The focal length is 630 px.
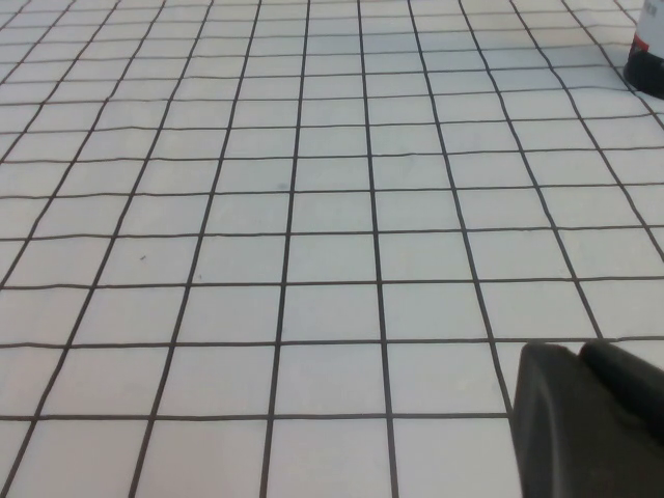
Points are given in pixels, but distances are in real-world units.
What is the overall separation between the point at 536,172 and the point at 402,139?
91mm

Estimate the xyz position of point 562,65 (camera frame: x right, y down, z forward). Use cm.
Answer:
(18.6, -15.1, 49.7)

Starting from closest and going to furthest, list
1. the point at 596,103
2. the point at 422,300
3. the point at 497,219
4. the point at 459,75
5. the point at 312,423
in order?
the point at 312,423 → the point at 422,300 → the point at 497,219 → the point at 596,103 → the point at 459,75

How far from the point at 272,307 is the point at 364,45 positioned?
322mm

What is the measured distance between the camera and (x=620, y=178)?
0.378 meters

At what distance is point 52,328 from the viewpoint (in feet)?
1.006

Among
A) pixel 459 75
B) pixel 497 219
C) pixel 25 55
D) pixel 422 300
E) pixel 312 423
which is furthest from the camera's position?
pixel 25 55

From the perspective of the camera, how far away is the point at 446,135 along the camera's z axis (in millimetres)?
426

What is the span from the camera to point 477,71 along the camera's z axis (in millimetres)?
497

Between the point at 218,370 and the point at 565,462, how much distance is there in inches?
8.69

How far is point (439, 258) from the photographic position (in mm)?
331

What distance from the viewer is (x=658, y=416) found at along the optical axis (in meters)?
0.088

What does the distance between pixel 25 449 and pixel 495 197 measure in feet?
0.897

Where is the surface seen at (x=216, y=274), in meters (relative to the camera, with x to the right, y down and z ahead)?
(-0.057, 0.009, 0.330)

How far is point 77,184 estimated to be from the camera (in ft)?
1.317

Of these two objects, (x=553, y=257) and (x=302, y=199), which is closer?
(x=553, y=257)

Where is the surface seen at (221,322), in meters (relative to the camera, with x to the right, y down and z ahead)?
(-0.050, 0.031, 0.304)

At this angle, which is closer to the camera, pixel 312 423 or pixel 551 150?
pixel 312 423

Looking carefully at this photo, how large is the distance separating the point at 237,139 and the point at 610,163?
0.242 m

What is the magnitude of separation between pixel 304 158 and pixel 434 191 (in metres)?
0.090

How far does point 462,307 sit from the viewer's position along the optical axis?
0.304 metres

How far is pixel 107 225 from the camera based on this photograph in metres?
0.367

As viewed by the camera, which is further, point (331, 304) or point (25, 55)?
point (25, 55)
